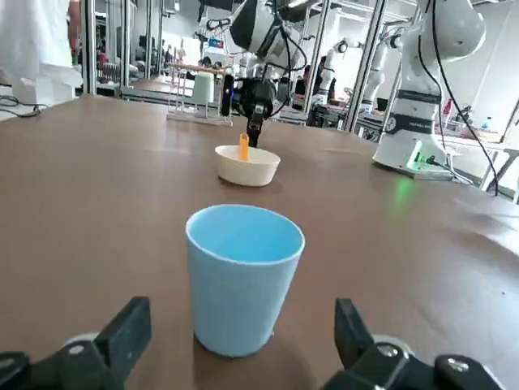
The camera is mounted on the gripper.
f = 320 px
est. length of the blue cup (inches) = 4
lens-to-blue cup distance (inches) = 10
